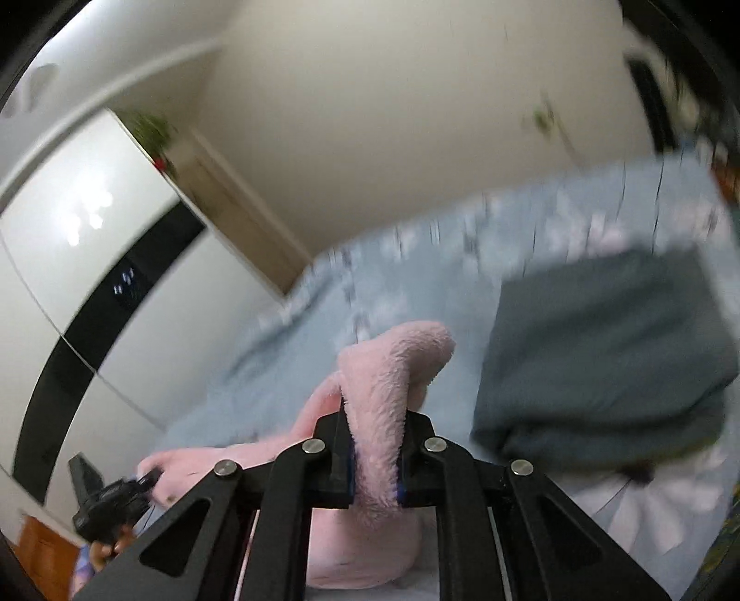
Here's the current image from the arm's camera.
* **pixel [248, 424] distance to camera:** 60.7cm
* **direct distance pixel [416, 255]–pixel [141, 214]:** 136.6cm
* **closer to camera (pixel [441, 189] vs pixel [141, 214]):** Pixel [141, 214]
